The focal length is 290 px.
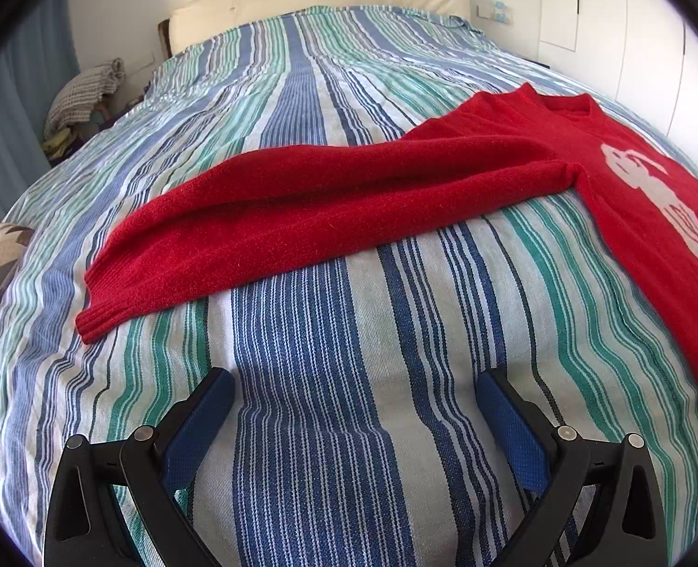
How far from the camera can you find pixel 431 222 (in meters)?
0.129

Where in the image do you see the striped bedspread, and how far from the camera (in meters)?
[311,446], 0.080 meters

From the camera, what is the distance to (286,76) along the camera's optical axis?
1.509 feet

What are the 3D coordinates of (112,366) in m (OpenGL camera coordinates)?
(-0.112, -0.038, -0.097)

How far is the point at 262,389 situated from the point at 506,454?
0.277 feet

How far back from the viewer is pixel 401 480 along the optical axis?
0.068m

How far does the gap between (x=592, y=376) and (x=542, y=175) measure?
0.121m

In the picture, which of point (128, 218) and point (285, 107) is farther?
point (285, 107)

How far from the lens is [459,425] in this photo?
0.079m

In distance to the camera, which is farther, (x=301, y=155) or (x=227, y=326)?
(x=301, y=155)

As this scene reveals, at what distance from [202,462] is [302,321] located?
64 mm

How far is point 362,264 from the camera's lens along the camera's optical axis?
12.0 cm

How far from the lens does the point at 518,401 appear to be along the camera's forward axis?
7.0 cm

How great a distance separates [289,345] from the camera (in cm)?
10.0

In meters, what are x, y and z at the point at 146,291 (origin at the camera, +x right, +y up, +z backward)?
(-0.103, -0.004, -0.120)

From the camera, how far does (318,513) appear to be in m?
0.063

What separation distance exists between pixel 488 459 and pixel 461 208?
111 millimetres

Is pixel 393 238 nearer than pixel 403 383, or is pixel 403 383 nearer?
pixel 403 383
